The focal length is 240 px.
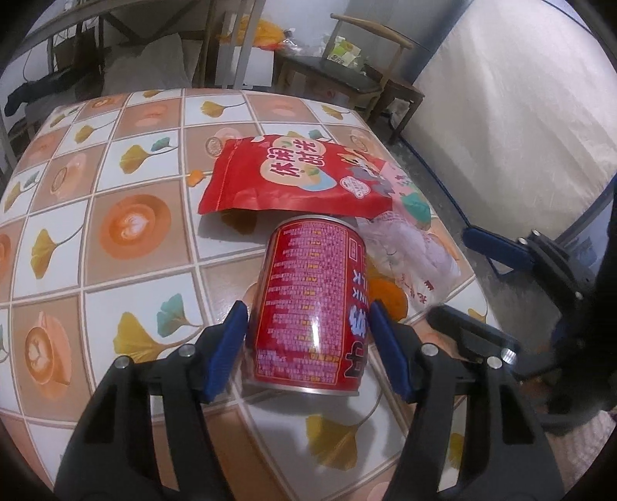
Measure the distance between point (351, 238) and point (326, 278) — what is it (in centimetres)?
3.2

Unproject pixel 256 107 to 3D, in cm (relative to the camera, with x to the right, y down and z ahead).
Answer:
(-7.9, -20.5, 30.0)

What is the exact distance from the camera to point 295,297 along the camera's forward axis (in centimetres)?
10.2

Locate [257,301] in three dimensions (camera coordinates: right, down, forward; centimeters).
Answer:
(-2.6, 2.7, 11.1)

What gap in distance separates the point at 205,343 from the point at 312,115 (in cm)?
35.3

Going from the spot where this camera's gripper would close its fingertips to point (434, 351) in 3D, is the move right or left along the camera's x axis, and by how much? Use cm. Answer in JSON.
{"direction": "right", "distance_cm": 4.6}

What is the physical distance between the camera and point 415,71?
4.206 ft

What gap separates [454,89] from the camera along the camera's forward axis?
107.5 cm

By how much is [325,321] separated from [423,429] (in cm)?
6.1

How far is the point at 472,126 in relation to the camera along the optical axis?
3.434 feet

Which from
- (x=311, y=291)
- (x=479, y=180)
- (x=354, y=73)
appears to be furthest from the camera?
(x=479, y=180)

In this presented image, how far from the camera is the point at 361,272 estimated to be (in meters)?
0.123

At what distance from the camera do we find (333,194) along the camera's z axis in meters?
0.176

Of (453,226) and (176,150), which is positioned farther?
(453,226)

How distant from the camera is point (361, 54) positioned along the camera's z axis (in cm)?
121.6

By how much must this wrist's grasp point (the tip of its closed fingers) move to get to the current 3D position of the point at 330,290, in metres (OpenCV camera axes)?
(0.010, -0.015, -0.024)

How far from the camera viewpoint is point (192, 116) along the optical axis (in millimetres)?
251

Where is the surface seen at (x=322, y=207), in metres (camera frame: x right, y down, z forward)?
(0.010, -0.029, 0.170)

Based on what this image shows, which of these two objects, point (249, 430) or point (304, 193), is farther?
point (304, 193)

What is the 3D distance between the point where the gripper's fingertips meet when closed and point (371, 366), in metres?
0.074

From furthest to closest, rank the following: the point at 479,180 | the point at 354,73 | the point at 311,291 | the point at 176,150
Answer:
the point at 479,180 > the point at 354,73 > the point at 176,150 > the point at 311,291

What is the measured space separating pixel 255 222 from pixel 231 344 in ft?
0.400

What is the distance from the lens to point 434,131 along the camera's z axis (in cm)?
128.8

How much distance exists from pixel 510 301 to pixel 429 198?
2.686 ft

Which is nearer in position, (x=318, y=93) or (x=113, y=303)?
(x=113, y=303)

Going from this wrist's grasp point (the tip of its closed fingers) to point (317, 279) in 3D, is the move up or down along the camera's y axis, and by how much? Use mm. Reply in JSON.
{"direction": "up", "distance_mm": 20}

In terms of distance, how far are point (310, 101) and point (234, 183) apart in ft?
0.932
